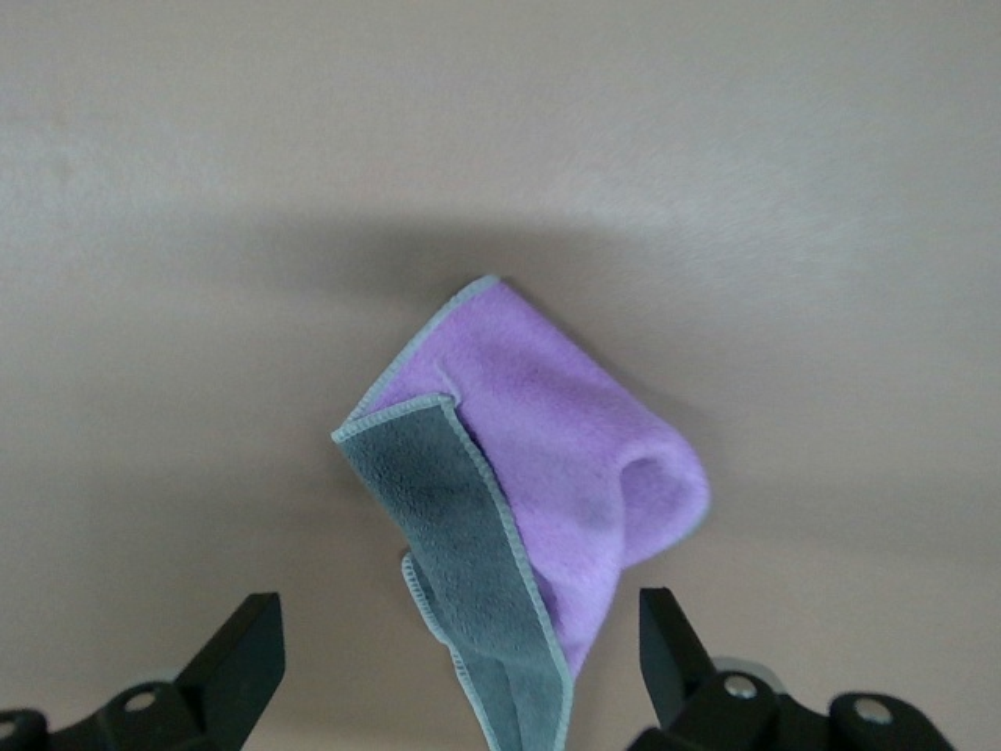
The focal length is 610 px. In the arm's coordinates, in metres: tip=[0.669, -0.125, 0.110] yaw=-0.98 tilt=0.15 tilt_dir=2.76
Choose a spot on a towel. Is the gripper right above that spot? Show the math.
Towel: at (524, 524)
Spot straight below the gripper: (502, 480)
Offset right in the picture ≈ 0.009 m
Offset up in the picture ≈ -0.018 m
Picture right, in the arm's axes = (cos(yaw), sin(yaw)) = (cos(-0.98), sin(-0.98)) = (0.557, -0.830)
Picture up, in the arm's axes = (-sin(yaw), cos(yaw)) = (0.830, 0.557)
Move = offset right × picture right + offset up × picture up = 0.009 × (0.557, -0.830) + (-0.018) × (0.830, 0.557) = (-0.010, -0.017) m
New position = tip + move = (0.669, -0.125) + (-0.010, -0.017) = (0.659, -0.142) m
Distance to move = √((-0.010)² + (-0.017)²) = 0.01972 m
Lined up (within 0.02 m)? 0.01972 < 0.02, so yes
